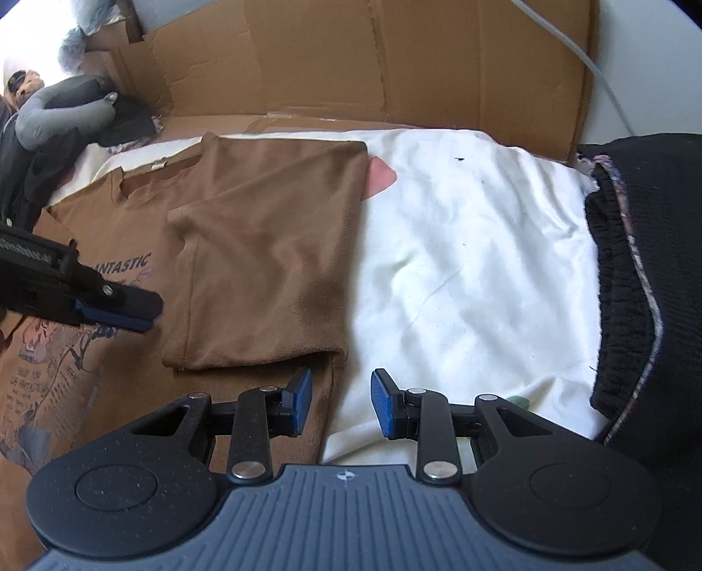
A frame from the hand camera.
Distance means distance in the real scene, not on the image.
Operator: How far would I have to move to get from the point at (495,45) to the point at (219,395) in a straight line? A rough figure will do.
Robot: Looks like 37 cm.
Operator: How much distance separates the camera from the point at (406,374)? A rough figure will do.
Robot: 17 cm, roughly.
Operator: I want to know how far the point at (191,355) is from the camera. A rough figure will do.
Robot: 19 cm or so.
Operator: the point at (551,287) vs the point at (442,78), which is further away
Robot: It would be the point at (442,78).
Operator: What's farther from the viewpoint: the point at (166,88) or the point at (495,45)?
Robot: The point at (166,88) is more distant.
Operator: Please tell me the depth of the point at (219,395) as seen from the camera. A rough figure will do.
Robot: I'd say 18 cm.
